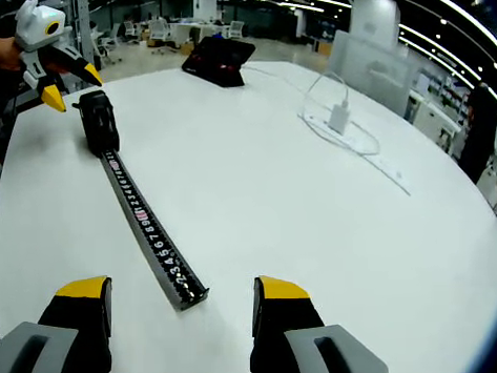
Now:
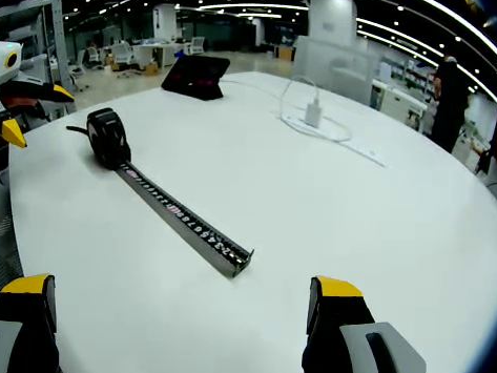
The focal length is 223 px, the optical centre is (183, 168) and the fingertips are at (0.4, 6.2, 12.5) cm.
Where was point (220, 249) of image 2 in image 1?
[174, 275]
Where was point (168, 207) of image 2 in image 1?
[136, 211]
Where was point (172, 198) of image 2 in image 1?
[144, 200]
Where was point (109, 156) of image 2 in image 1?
[96, 142]
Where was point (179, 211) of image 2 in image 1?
[146, 218]
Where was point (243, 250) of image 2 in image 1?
[199, 283]
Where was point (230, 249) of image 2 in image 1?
[186, 278]
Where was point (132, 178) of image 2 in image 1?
[113, 170]
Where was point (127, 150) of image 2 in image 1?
[116, 138]
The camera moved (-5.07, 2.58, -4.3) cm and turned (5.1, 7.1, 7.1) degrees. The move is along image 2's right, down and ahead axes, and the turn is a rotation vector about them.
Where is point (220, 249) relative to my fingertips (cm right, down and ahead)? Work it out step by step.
In image 1: (174, 275)
Lens distortion: small
Corrected for the turn = (174, 275) rotated by (-5.1, -7.1, -7.1) degrees = (160, 304)
Parallax in x = 160 - 220 = -60 px
Pixels from centre = 160 - 183 = -23 px
Depth = (focal length * move right - pixels from centre * move ahead) / parallax = (223 * (-5.07) - (-23) * (-4.3)) / (-60) = (-1130.61 - 98.9) / (-60) = -1229.51 / (-60) = 20.5 cm
Right of the camera ≈ 3.6 cm
Down from the camera ≈ 7.9 cm
From the fingertips = (right, down, depth) - fingertips = (3.6, 7.9, 20.5) - (0.4, 6.2, 12.5) = (3.2, 1.7, 8.0) cm
Between the fingers? no
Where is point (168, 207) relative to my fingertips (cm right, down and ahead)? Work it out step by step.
In image 1: (136, 211)
Lens distortion: small
Corrected for the turn = (136, 211) rotated by (-5.1, -7.1, -7.1) degrees = (112, 241)
Parallax in x = 112 - 168 = -56 px
Pixels from centre = 112 - 183 = -71 px
Depth = (focal length * move right - pixels from centre * move ahead) / parallax = (223 * (-5.07) - (-71) * (-4.3)) / (-56) = (-1130.61 - 305.3) / (-56) = -1435.91 / (-56) = 25.6 cm
Right of the camera = (x - centre x) * depth / focal length = (168 - 183) * 25.6 / 223 = -1.7 cm
Down from the camera = (y - centre y) * depth / focal length = (207 - 168) * 25.6 / 223 = 4.5 cm
From the fingertips = (right, down, depth) - fingertips = (-1.7, 4.5, 25.6) - (0.4, 6.2, 12.5) = (-2.1, -1.7, 13.1) cm
Between the fingers? no
